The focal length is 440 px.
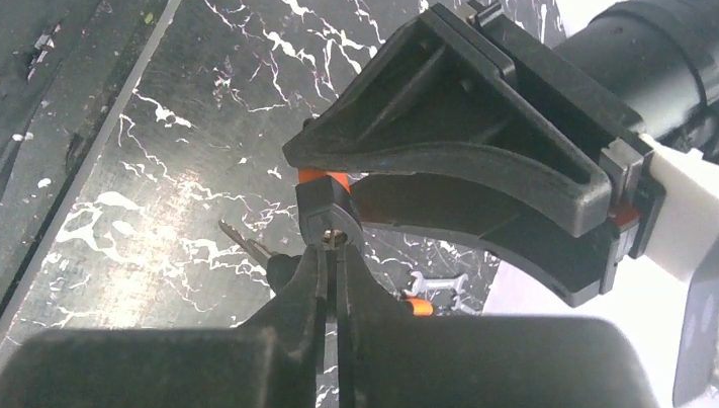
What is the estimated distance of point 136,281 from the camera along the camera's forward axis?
29.4 centimetres

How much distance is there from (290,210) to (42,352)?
0.353m

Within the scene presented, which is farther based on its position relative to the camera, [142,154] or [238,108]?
[238,108]

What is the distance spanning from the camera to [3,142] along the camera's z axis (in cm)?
22.4

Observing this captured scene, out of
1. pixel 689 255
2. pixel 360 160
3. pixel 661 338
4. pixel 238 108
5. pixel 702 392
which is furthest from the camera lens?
pixel 661 338

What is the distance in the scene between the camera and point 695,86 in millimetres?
148

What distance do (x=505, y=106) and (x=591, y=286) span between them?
79mm

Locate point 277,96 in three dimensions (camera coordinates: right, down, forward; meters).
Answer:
(-0.067, -0.087, 0.351)

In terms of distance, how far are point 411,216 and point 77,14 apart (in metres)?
0.217

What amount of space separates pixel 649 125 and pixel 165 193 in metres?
0.274

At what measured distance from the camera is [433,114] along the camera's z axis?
0.162 metres

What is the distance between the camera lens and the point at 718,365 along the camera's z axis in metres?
0.104

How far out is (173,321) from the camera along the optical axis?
323mm

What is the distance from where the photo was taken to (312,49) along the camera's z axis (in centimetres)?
36.8

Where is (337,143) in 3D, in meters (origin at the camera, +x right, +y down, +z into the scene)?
(-0.009, -0.024, 0.175)

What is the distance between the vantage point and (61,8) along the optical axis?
230 mm

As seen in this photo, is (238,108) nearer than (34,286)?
No
